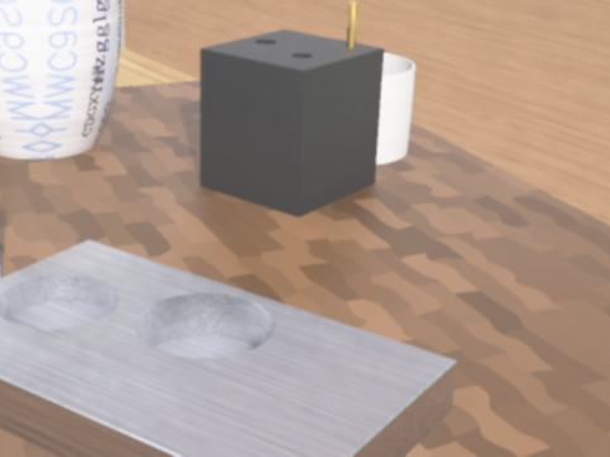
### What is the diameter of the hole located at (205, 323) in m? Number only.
0.044

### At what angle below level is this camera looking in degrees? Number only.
22

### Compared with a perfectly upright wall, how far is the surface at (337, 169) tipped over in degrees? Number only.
0

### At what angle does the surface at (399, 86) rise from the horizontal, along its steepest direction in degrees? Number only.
90

